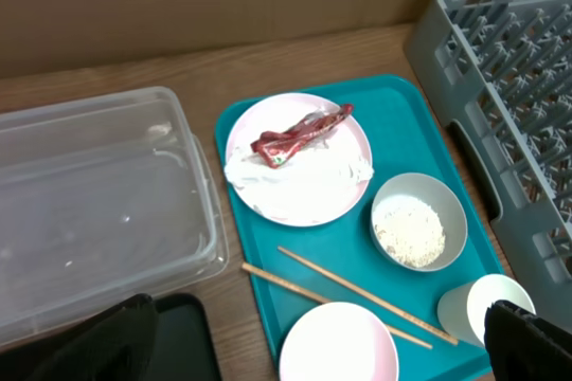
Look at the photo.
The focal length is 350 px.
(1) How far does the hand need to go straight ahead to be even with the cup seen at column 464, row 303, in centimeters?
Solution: The cup seen at column 464, row 303: 19.4 cm.
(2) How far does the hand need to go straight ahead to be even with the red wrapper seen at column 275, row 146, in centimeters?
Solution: The red wrapper seen at column 275, row 146: 32.1 cm.
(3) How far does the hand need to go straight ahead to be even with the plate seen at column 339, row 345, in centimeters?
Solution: The plate seen at column 339, row 345: 19.1 cm.
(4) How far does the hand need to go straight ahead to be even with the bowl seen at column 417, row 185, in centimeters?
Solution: The bowl seen at column 417, row 185: 32.9 cm.
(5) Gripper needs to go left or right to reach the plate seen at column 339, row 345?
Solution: From what I can see, right.
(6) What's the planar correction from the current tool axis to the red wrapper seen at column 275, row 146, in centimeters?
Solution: Shift 5.6 cm left and 6.0 cm down.
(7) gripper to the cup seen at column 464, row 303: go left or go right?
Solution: From what I can see, right.
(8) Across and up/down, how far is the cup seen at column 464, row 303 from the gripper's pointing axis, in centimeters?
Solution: You'd move 14.5 cm right and 18.4 cm down.
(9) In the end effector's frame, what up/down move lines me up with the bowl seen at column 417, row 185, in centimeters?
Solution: It's 11.5 cm down in the gripper's frame.
